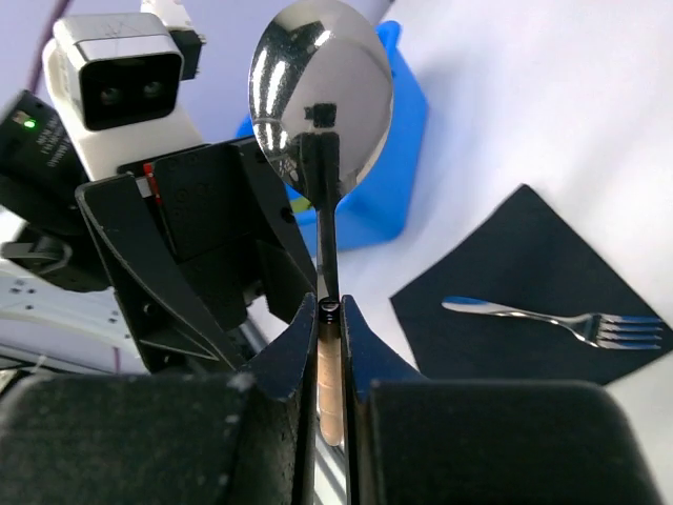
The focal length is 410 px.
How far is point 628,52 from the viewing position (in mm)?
418

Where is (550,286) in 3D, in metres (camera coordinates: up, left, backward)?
(-0.031, -0.189, -0.364)

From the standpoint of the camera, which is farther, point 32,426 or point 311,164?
point 311,164

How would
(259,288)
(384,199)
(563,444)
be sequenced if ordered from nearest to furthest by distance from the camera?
(563,444) < (259,288) < (384,199)

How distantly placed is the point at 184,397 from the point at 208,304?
0.195 m

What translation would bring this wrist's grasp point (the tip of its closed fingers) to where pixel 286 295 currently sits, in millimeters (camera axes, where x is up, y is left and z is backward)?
(-4, 24, -66)

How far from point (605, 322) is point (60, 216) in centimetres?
38.7

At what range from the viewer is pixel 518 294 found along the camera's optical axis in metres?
0.382

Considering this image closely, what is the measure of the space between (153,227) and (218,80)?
70.3 cm

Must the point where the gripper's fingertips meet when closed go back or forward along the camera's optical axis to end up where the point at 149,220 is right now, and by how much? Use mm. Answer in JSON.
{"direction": "forward", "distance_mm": 24}

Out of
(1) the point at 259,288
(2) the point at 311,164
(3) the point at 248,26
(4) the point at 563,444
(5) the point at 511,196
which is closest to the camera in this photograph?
(4) the point at 563,444

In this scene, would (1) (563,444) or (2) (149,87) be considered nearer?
(1) (563,444)

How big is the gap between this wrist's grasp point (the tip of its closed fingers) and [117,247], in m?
0.089

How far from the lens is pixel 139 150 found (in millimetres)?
196

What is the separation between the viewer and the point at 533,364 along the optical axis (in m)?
0.346

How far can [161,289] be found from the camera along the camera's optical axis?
0.167 m

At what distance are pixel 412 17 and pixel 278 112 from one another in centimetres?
77.0

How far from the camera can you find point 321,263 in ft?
0.475

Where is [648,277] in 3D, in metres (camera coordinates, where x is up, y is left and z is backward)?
(-0.019, -0.241, -0.316)

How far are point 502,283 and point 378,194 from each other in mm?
169

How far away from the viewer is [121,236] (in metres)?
0.165

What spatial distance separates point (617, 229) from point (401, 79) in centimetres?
31.9

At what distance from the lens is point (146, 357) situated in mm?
198

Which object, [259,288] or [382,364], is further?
[259,288]

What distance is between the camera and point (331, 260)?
0.145 metres

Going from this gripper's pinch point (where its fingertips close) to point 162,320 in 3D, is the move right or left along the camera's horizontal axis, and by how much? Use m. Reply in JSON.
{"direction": "left", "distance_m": 0.081}

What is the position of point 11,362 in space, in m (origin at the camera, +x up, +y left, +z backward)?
(-0.199, 0.590, -0.734)
